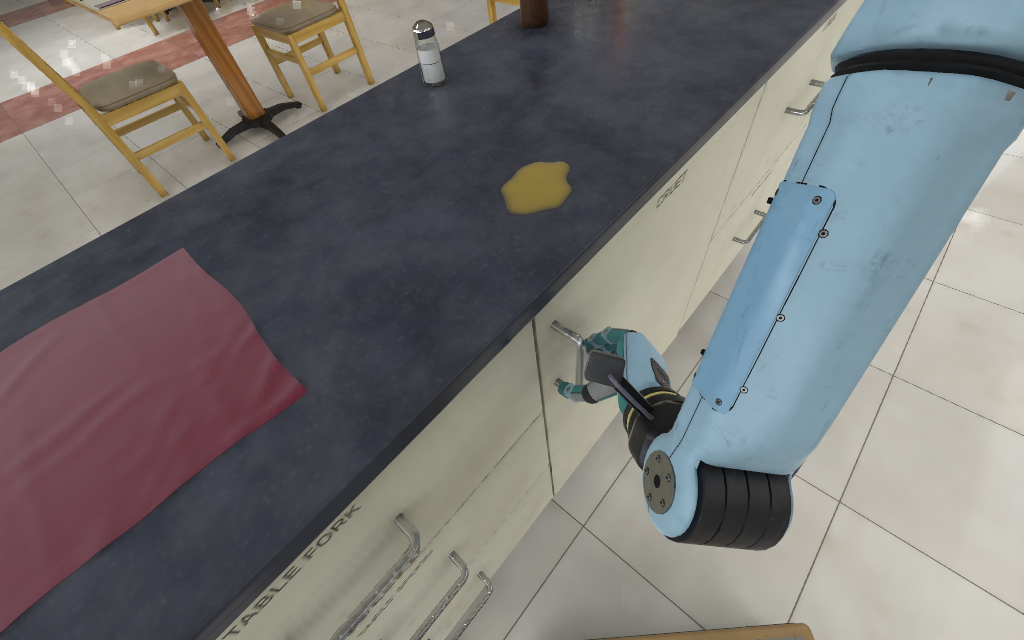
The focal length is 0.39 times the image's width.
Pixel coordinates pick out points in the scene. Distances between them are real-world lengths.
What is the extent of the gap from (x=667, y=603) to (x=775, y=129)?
1.083 metres

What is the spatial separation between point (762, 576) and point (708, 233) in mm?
797

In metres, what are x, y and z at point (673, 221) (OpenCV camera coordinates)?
(0.256, -0.156, 0.664)

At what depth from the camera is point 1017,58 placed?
162mm

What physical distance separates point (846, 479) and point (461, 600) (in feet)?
3.263

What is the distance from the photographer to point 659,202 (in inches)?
22.48

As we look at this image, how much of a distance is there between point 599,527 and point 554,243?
35.02 inches

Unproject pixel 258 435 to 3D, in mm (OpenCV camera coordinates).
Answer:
(-209, 95, 345)

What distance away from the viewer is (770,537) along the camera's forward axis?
0.869 feet

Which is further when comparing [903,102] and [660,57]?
[660,57]

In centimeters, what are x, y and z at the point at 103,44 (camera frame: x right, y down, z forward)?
(-394.1, -265.8, 404.5)

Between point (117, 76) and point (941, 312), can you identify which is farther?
point (117, 76)

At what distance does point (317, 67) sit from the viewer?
2.507 meters

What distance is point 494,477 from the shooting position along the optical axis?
60.4 centimetres

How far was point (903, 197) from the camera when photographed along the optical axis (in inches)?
7.15

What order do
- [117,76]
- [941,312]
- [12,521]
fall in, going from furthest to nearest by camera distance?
[117,76] → [941,312] → [12,521]

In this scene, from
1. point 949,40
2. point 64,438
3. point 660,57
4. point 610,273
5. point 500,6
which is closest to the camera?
point 949,40

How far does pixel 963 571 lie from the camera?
933mm

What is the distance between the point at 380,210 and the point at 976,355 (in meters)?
1.696

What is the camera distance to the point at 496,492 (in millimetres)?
646

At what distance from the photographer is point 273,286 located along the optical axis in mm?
451

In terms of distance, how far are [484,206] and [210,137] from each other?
2985 mm

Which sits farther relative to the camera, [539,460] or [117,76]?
[117,76]
